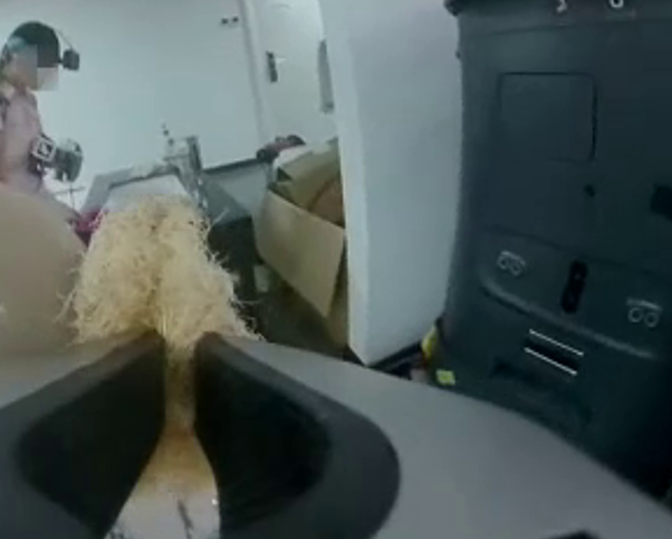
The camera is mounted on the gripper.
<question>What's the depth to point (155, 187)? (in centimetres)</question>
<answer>119.8 centimetres</answer>
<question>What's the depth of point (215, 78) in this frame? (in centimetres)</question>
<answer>280.9 centimetres</answer>
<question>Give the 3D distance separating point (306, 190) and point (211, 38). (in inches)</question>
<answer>97.1 inches</answer>
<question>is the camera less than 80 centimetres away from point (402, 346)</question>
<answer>No</answer>
